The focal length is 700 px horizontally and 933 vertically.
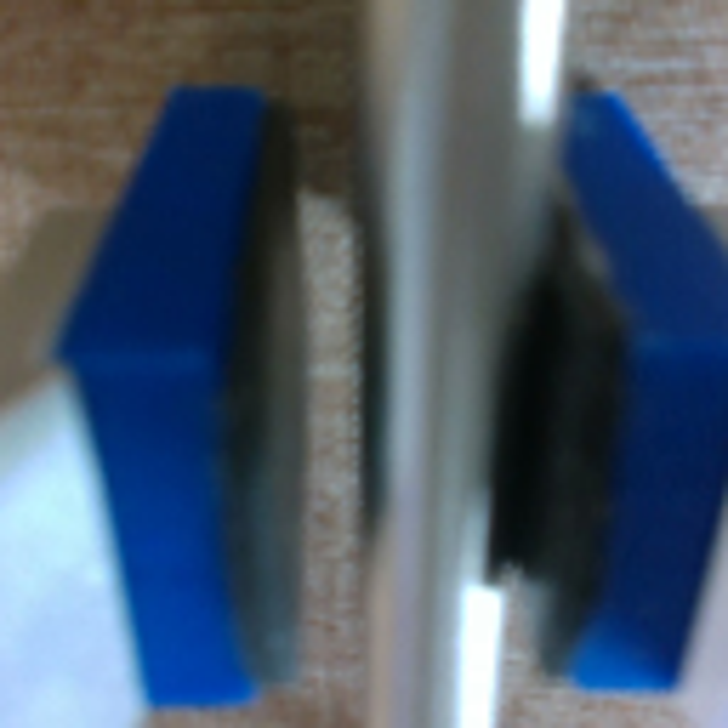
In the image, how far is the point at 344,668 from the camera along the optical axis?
0.125m

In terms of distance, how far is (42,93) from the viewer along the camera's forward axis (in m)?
0.094

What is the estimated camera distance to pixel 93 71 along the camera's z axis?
94mm

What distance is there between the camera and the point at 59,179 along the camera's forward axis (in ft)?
0.322

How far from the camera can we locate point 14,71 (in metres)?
0.093

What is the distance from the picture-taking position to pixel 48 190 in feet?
0.324

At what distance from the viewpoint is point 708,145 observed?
0.313ft

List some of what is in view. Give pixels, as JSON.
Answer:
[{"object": "silver handle", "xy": [452, 173]}, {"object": "top drawer", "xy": [440, 344]}]

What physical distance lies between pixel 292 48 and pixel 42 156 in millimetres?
36

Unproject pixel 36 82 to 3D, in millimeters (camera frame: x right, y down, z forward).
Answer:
(-43, -28, 94)

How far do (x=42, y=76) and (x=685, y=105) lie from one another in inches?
3.35

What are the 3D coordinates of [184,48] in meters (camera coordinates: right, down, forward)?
(-0.024, -0.031, 0.093)

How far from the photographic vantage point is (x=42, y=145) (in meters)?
0.097
